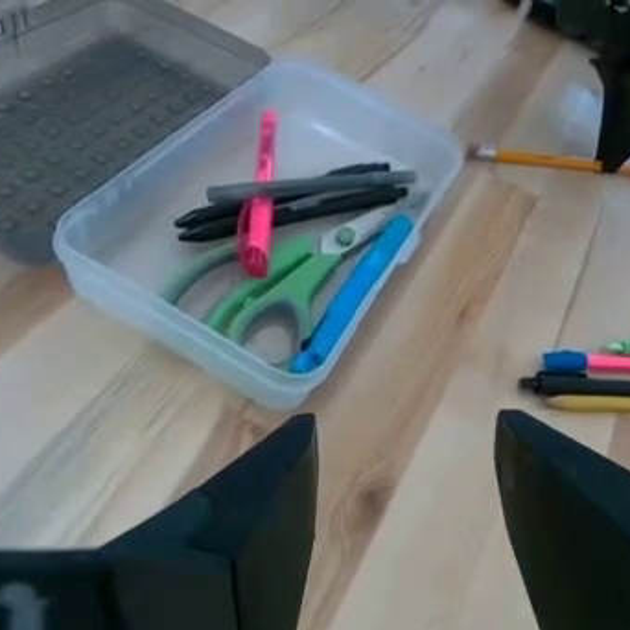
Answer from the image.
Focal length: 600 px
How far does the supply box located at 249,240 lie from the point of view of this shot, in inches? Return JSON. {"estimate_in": 11.6}
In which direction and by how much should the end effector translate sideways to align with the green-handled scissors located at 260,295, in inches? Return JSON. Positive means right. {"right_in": -2.3}
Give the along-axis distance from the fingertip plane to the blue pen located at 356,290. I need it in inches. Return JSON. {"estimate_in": 7.5}
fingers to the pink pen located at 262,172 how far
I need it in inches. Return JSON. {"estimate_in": 10.0}
